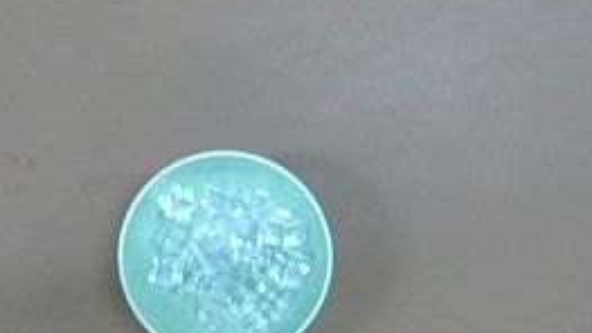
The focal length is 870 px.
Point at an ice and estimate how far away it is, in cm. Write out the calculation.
Location: (226, 259)
Edge pixels: (159, 198), (293, 303)
Span in the image = sqrt((293 - 159)^2 + (303 - 198)^2) = 170 px
True span: about 11.1 cm
Distance = focal length * true span / span in the image = 870 * 11.1 / 170 = 56.8 cm
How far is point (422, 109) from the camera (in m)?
0.584
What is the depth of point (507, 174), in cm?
58.9
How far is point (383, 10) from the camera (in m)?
0.576
